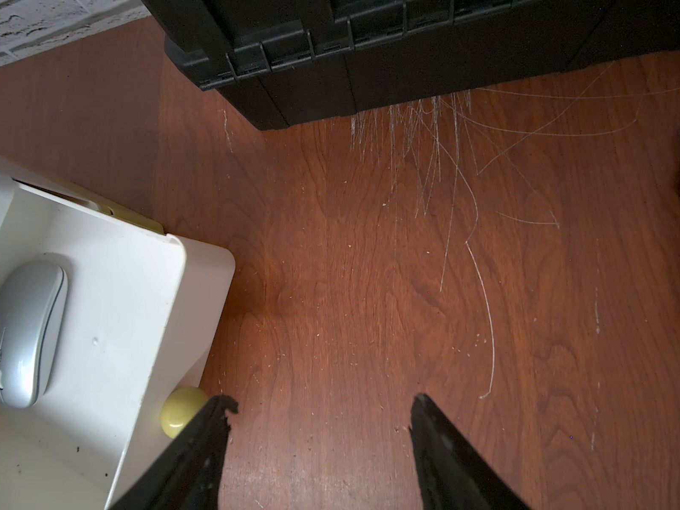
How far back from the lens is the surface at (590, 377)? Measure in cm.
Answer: It's roughly 21.5 centimetres from the lens.
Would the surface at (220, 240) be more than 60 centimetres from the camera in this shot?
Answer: No
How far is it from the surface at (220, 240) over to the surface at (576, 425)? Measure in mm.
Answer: About 328 millimetres, straight-line.
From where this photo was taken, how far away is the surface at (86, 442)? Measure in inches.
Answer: Close to 8.5 inches.
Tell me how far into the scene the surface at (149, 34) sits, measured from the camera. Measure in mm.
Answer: The depth is 361 millimetres.
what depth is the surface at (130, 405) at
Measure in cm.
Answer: Close to 21.4 centimetres.
